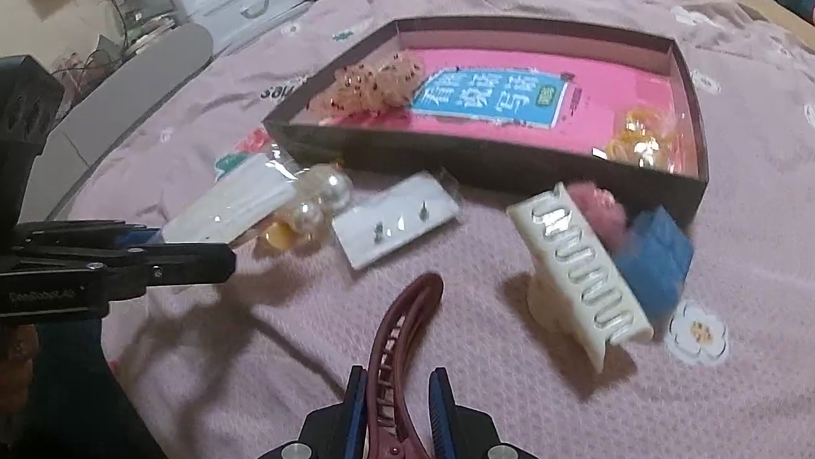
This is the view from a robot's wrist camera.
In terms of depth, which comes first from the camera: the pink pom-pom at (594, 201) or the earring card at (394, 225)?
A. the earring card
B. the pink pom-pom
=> B
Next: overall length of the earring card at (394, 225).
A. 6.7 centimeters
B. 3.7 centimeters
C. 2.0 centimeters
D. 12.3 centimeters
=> A
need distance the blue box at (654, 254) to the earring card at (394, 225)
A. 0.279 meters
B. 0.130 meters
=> B
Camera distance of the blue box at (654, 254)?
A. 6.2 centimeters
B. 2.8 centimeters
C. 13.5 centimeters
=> C
